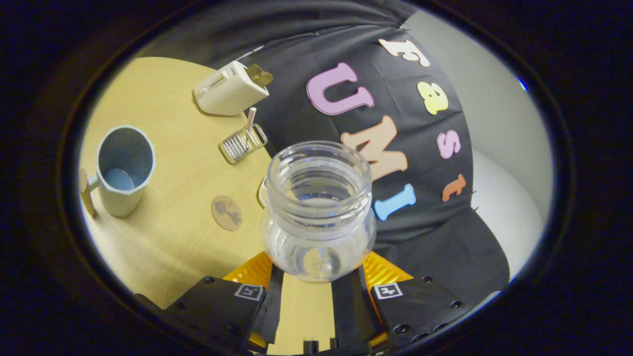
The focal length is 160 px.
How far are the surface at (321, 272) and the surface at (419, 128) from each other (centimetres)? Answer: 97.0
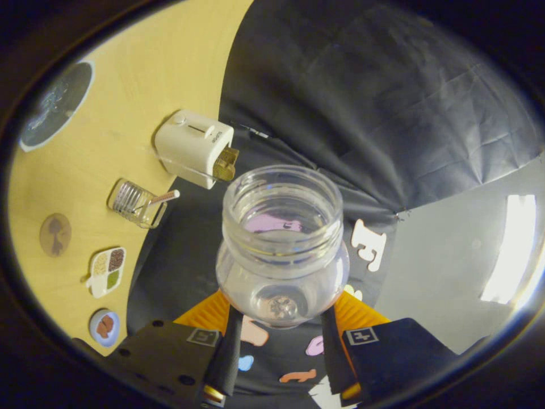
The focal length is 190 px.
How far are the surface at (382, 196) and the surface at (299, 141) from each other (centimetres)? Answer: 60.9
